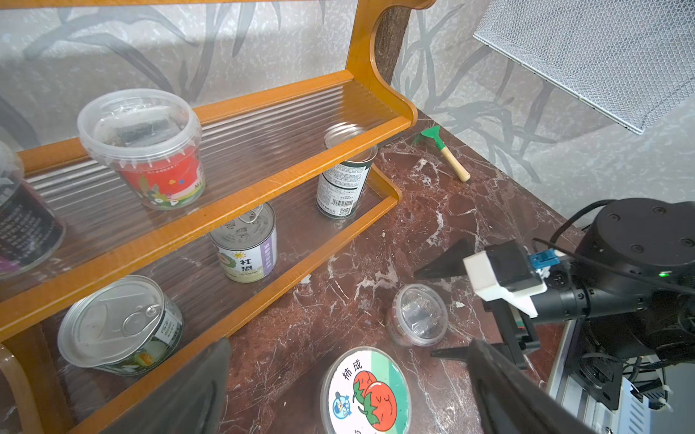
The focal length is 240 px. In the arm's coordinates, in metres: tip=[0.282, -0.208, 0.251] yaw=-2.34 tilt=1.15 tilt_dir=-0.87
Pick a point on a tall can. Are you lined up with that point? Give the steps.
Tall can: at (341, 181)
Going straight down, the gripper lands at: (302, 399)
Error right in the picture: about 0.022 m
Error up in the picture: about 0.230 m
Picture right, in the arm's axes = (cos(yaw), sin(yaw)) = (cos(-2.34), sin(-2.34)) = (-0.696, -0.718)
Picture up, in the arm's axes = (-sin(yaw), cos(yaw)) = (0.718, -0.696)
Move = error right * picture right + error up * picture up = 0.022 * (-0.696, -0.718) + 0.230 * (0.718, -0.696) = (0.150, -0.176) m
New position = tip + move = (0.282, -0.208) + (0.150, -0.176) = (0.432, -0.384) m
Length of the move = sqrt(0.150^2 + (-0.176)^2) = 0.231 m
Lined up (within 0.02 m)? 0.231 >= 0.02, so no
